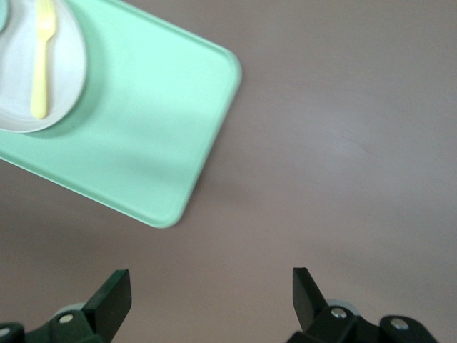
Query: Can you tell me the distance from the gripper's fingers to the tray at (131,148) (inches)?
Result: That's about 10.8 in.
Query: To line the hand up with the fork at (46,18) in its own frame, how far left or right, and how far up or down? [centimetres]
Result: Aligning the claw with the fork at (46,18) in the end effector's frame takes 22.5 cm left and 23.6 cm up.
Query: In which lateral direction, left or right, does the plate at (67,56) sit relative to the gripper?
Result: Easy: left.
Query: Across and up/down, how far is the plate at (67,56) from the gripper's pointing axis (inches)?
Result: It's 8.0 in left and 7.5 in up in the gripper's frame.
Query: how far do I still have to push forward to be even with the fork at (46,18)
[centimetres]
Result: I'd say 22.1 cm.
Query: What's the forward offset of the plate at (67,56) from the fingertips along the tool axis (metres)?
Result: Close to 0.227 m.
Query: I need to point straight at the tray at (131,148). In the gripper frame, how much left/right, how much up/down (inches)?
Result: Aligning the claw with the tray at (131,148) in the gripper's own frame takes 5.0 in left and 2.7 in up.
